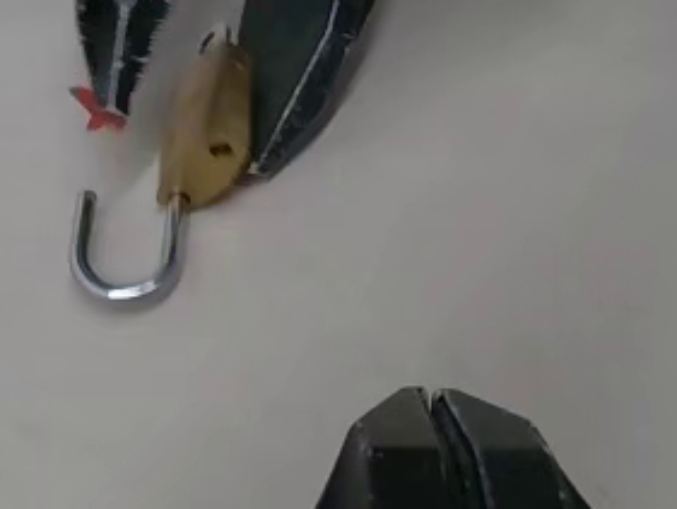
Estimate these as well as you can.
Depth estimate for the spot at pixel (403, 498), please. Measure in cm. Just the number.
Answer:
6.9
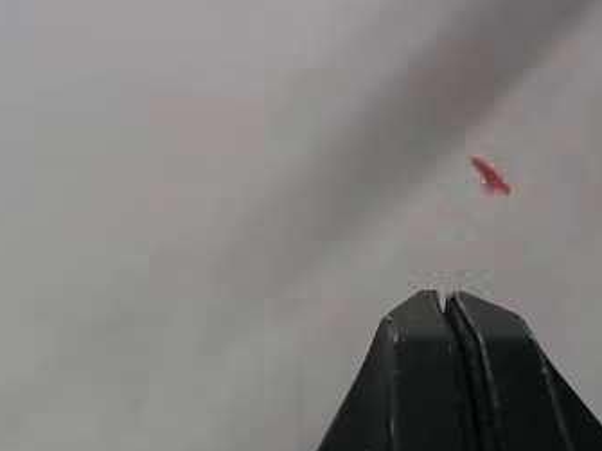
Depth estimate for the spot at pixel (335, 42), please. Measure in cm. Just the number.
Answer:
25.2
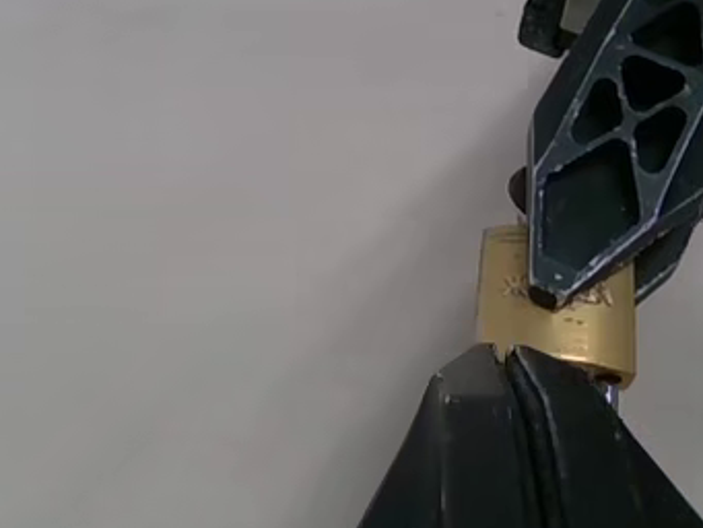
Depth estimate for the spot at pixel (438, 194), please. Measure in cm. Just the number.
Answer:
30.4
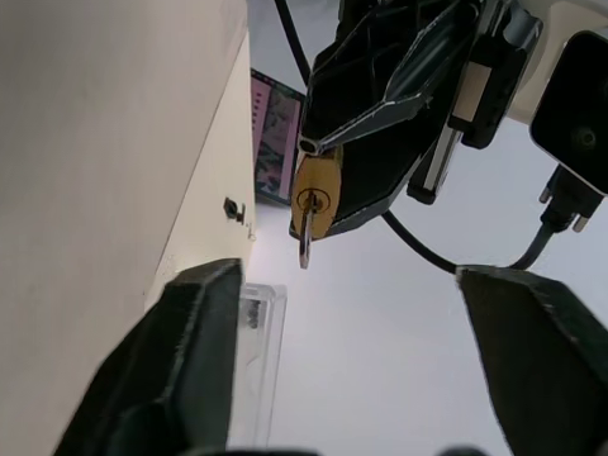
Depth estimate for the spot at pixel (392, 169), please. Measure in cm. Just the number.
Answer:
15.4
